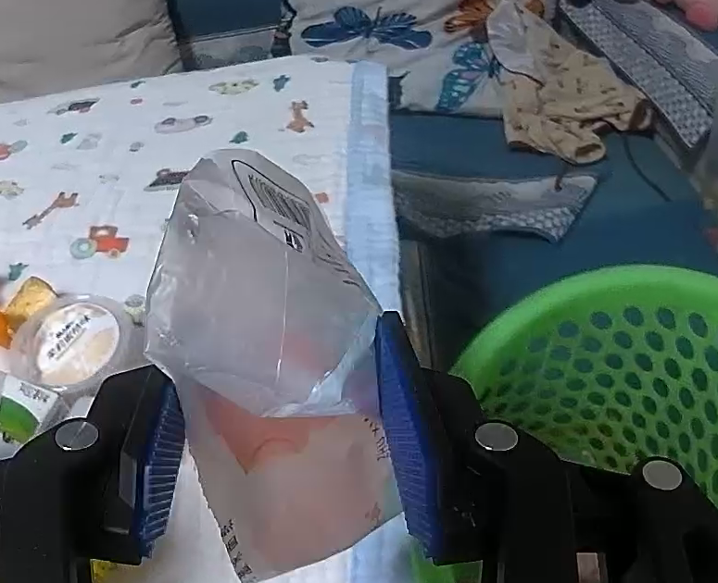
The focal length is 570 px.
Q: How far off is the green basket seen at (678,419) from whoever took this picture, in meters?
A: Its depth is about 0.360 m.
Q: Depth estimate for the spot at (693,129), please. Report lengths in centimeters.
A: Around 76.9 cm.
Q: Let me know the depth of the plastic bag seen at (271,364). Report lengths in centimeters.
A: 10.9 cm from the camera.
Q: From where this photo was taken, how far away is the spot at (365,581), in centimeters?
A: The camera is 21.9 cm from the spot at (365,581).
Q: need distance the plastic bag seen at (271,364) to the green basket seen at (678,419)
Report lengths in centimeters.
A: They're about 36.2 cm apart.
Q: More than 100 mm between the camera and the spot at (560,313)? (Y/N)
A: Y
